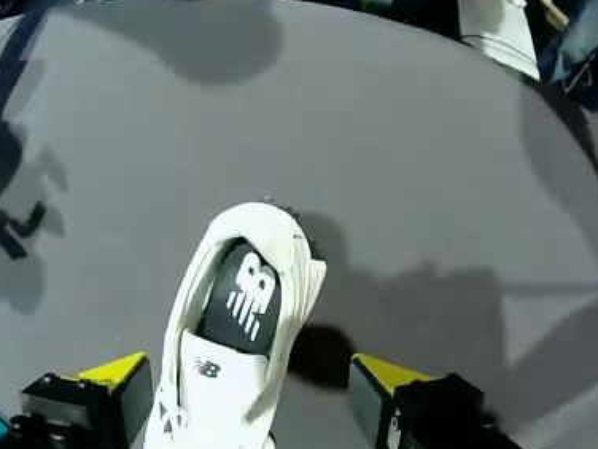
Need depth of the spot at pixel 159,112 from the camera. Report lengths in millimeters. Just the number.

318

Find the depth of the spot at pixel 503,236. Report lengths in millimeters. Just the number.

288

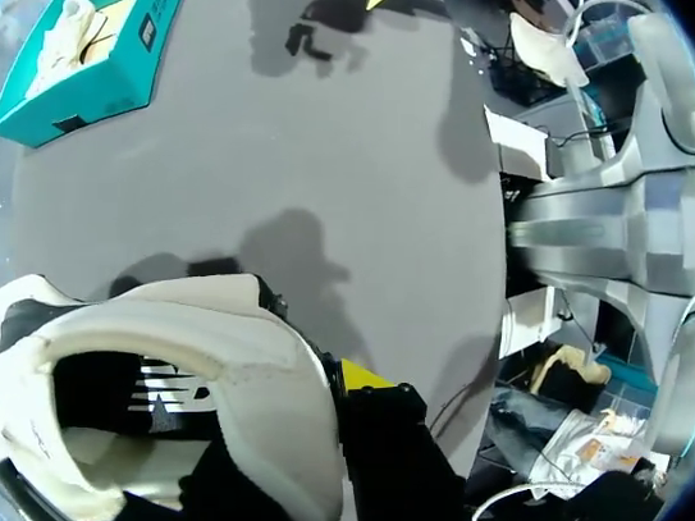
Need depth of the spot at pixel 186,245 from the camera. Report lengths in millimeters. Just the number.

313

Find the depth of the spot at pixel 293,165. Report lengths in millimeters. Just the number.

349

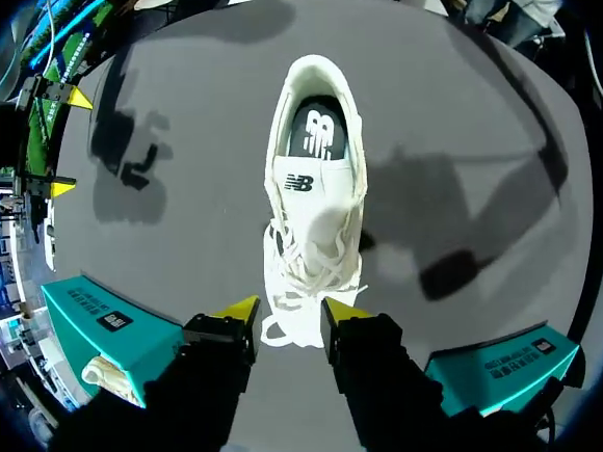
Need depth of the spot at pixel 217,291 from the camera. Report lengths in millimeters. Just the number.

284

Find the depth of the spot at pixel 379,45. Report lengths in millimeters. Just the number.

231

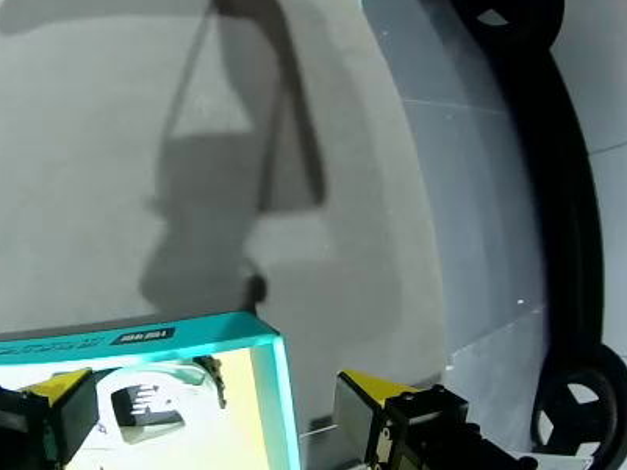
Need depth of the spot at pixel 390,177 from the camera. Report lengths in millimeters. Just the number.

447

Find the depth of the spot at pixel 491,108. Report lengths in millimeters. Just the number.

1725

